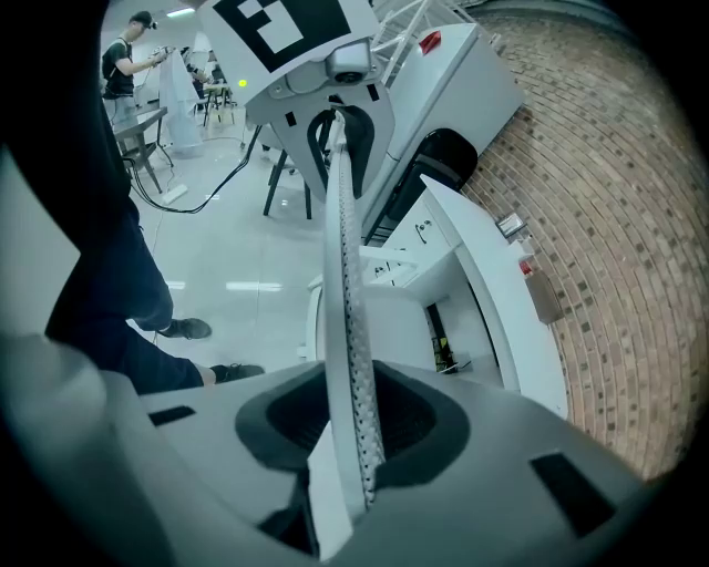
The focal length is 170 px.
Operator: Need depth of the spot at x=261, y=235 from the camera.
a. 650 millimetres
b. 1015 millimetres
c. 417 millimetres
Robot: b
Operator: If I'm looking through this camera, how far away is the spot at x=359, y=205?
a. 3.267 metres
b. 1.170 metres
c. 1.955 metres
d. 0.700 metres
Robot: b
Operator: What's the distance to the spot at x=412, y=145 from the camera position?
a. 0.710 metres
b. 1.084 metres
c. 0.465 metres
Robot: a
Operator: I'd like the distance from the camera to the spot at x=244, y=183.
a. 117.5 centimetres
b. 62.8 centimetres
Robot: a
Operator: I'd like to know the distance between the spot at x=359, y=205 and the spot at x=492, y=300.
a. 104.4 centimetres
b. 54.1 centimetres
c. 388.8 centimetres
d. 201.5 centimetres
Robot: a
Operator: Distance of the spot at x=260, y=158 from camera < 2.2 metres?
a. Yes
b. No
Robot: a
